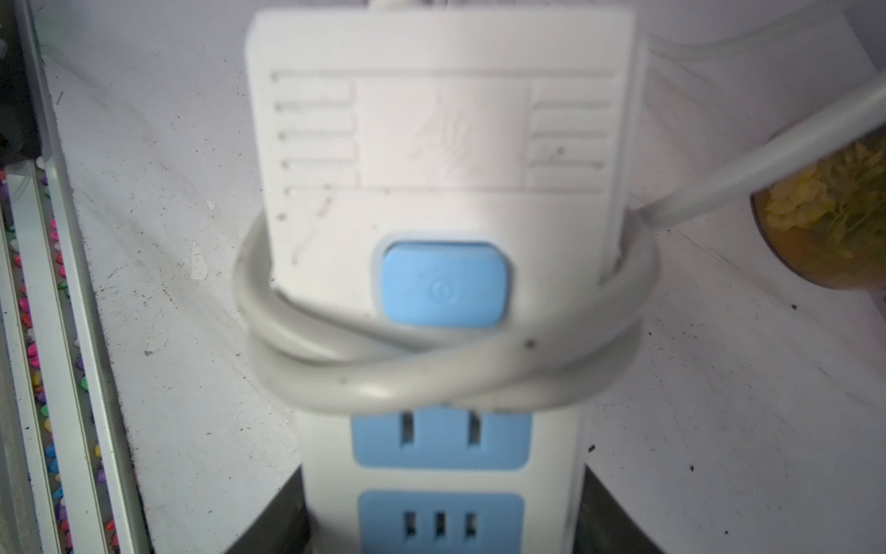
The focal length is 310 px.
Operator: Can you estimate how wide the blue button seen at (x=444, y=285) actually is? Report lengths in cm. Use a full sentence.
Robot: A grasp on the blue button seen at (x=444, y=285) requires a jaw opening of about 1.4 cm.
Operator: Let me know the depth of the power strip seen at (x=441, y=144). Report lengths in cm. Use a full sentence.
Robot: Seen from the camera, the power strip seen at (x=441, y=144) lies at a depth of 4.8 cm.
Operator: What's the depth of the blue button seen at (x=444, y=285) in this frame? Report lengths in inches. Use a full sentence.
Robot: In this image, the depth of the blue button seen at (x=444, y=285) is roughly 2.1 in.
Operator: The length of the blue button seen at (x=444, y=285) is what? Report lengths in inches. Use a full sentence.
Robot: Taking its longest dimension, the blue button seen at (x=444, y=285) measures about 0.9 in.
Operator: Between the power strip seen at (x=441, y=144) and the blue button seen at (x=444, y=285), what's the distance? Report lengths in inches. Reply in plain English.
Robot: Straight-line distance, the power strip seen at (x=441, y=144) to the blue button seen at (x=444, y=285): 0.8 in.
